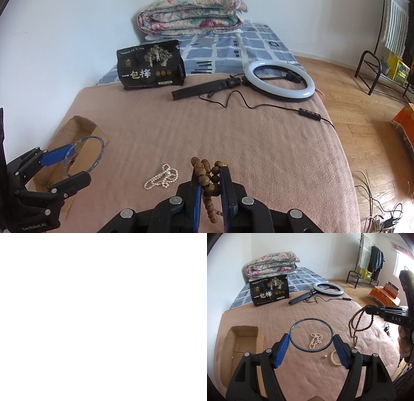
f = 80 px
Between the clothes rack at (355, 277) and the open cardboard box at (244, 337), the object deeper in the scene is the clothes rack.
Out of the surface at (319, 357) and the black snack bag at (270, 292), the one further from the camera is the black snack bag at (270, 292).
The Euclidean distance from the folded quilt at (271, 265) to the loose pearl at (325, 356) measures 108.7 cm.
The nearer to the camera, of the surface at (378, 324) and the loose pearl at (325, 356), is the loose pearl at (325, 356).
From the black snack bag at (270, 292) to the surface at (254, 293) it is 9.4 cm.
Along the optical axis, the folded quilt at (271, 265) is offset behind the surface at (259, 259) by 14.7 cm.
Weighing the surface at (278, 261) against the surface at (308, 313) for camera distance, the nearer is the surface at (308, 313).
